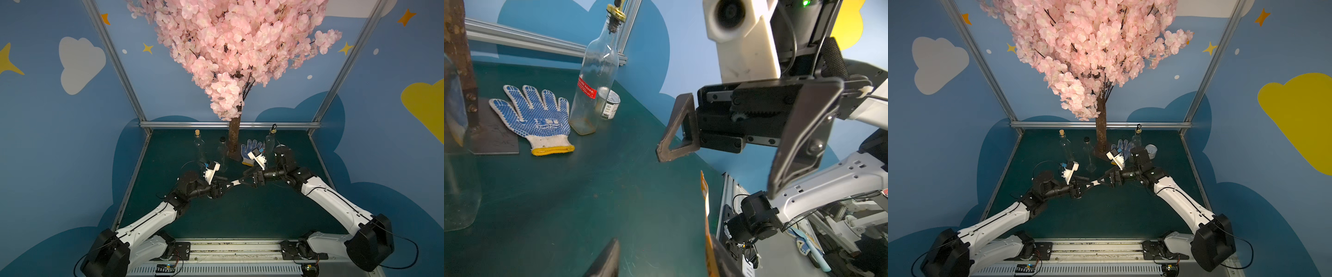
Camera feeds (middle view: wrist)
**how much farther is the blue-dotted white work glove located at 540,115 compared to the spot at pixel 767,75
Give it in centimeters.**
about 21.0 centimetres

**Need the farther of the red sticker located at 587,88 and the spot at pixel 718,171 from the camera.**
the spot at pixel 718,171

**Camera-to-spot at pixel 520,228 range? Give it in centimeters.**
about 21.8 centimetres

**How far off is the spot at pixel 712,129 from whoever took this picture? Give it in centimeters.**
about 17.8 centimetres

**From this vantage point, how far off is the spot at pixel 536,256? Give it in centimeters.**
about 20.9 centimetres

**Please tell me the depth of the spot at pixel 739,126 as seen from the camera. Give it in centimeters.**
about 16.1 centimetres

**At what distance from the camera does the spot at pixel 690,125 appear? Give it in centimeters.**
about 17.1 centimetres

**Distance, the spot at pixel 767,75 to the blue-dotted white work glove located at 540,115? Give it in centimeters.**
about 41.7 centimetres

